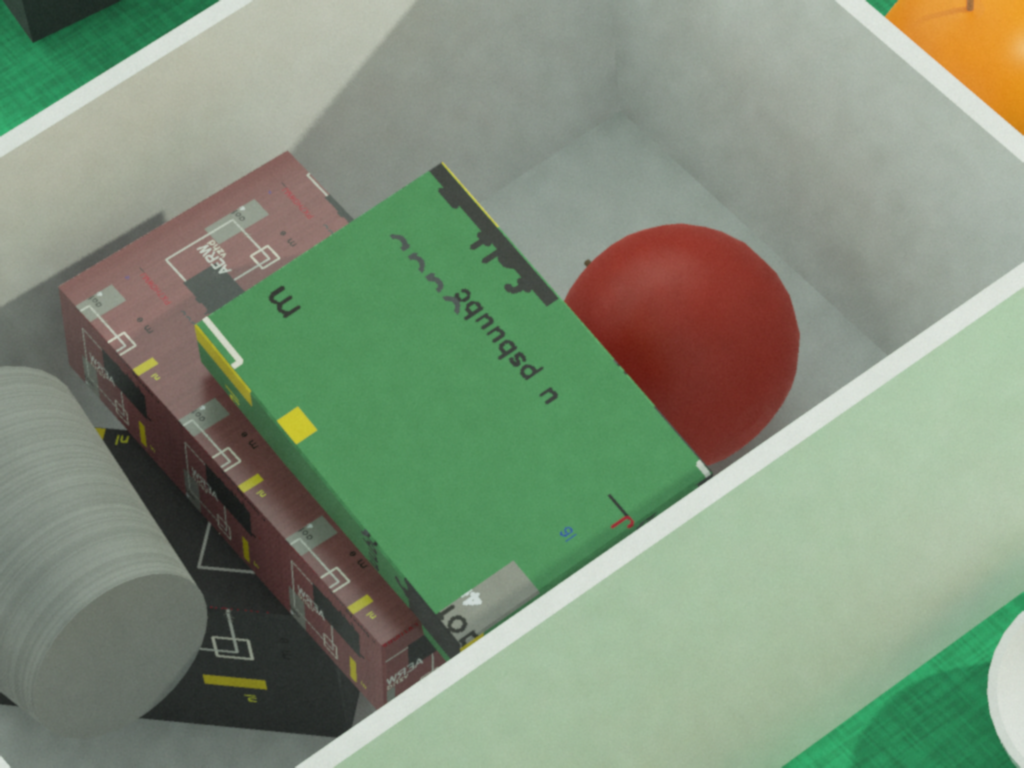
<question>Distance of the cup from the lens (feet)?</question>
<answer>Roughly 4.2 ft.</answer>
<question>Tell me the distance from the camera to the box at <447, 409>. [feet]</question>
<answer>It's 4.4 ft away.</answer>
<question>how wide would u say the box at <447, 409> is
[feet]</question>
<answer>0.3 ft</answer>
